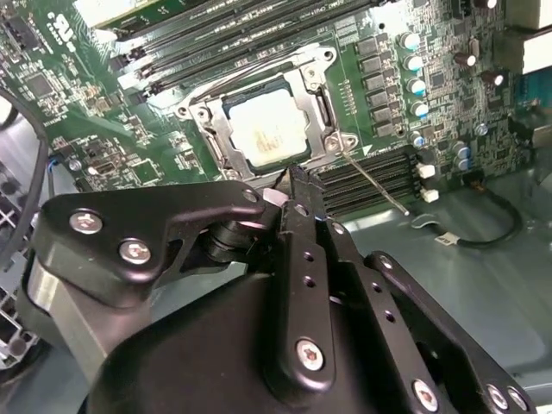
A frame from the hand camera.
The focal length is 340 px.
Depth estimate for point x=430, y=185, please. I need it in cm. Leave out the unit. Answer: 22.2
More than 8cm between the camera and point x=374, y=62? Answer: yes
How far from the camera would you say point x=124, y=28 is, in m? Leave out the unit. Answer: 0.171
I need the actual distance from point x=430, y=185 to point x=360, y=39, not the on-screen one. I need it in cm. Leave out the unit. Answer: 10.1
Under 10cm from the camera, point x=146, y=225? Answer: yes
